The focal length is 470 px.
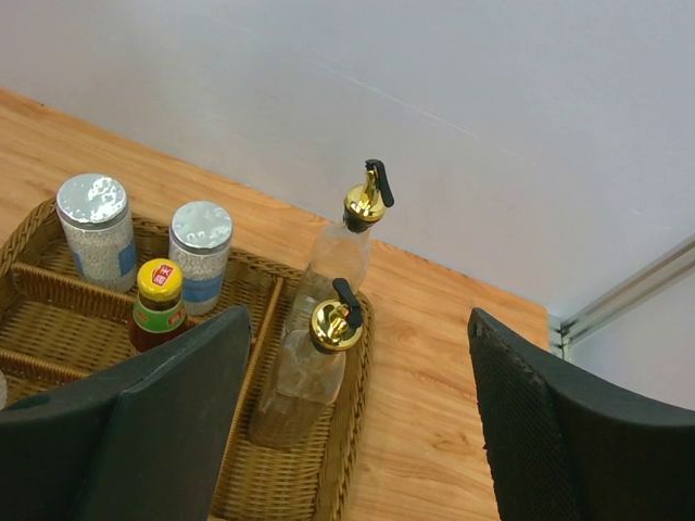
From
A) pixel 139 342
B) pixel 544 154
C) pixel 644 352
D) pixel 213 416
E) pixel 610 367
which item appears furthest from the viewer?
pixel 610 367

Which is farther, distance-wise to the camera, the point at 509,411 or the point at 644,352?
the point at 644,352

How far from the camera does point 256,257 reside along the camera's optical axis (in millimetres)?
573

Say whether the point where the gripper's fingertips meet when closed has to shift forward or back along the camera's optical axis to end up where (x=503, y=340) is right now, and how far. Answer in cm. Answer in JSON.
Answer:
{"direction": "back", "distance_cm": 4.1}

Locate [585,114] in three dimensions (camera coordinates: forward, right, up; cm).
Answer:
(50.4, 26.6, 16.3)

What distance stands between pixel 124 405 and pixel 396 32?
0.491 meters

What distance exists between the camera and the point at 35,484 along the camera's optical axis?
0.061 meters

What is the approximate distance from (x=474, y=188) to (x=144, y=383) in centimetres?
58.1

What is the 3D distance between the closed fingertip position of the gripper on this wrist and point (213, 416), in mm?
51

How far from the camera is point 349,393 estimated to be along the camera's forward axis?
0.529 m

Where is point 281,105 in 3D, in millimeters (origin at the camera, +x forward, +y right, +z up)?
(587, -81, 193)

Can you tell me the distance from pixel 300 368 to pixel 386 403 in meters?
0.272

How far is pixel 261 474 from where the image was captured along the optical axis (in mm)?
489

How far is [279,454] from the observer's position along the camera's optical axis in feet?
1.658

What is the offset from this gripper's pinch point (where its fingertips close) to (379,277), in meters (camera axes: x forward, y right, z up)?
(0.544, 0.046, -0.006)

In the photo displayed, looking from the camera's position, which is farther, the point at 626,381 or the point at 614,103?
the point at 626,381

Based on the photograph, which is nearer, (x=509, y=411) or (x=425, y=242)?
(x=509, y=411)

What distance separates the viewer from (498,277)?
738 millimetres

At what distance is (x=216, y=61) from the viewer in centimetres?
56.0

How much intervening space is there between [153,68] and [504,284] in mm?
592

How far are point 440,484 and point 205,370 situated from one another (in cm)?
51.7

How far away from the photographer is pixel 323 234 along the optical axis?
438 millimetres

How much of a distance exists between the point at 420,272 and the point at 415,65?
1.049 ft

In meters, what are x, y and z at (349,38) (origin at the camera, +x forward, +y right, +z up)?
(0.501, 0.002, 0.240)

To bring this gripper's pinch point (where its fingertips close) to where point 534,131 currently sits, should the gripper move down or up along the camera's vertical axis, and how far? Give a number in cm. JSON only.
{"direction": "up", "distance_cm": 16.9}

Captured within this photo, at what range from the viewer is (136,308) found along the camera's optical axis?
39.5 centimetres

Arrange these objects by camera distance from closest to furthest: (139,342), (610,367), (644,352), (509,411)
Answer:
(509,411)
(139,342)
(644,352)
(610,367)
